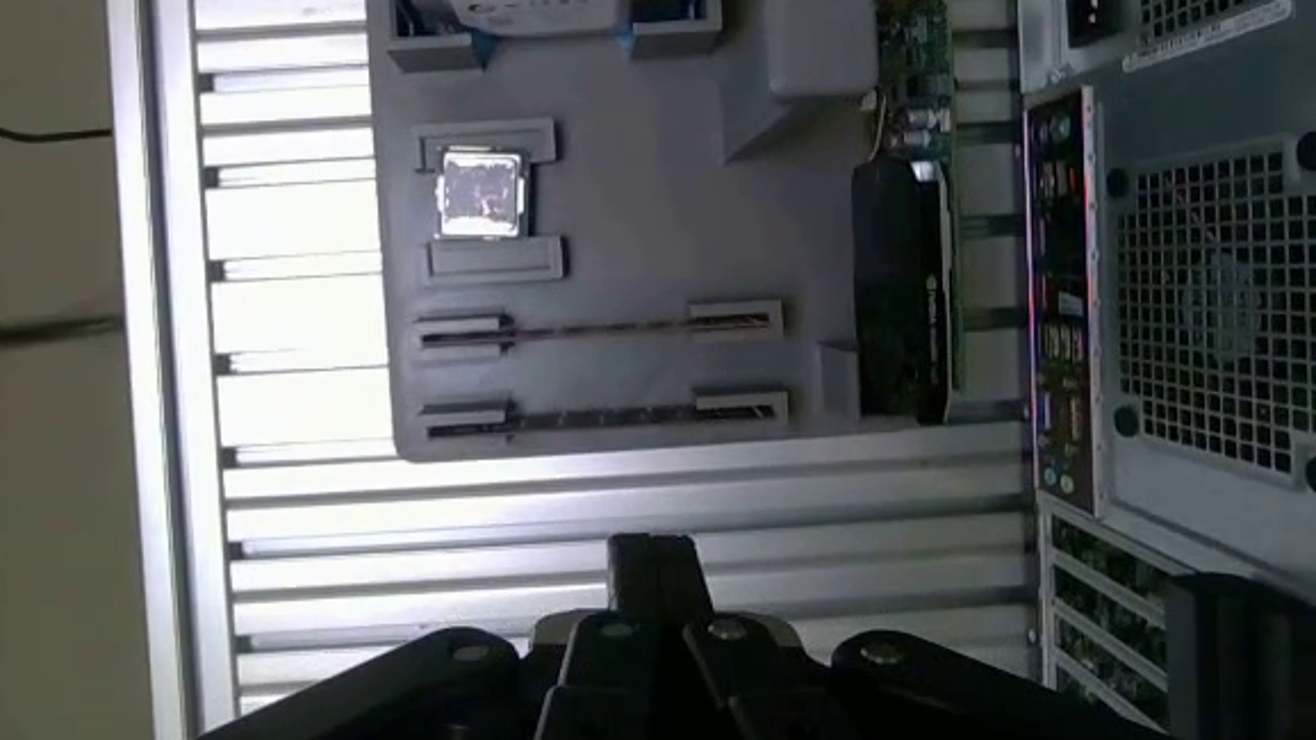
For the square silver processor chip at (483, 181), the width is 1.4 in.
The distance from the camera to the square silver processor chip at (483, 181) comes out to 14.1 in.
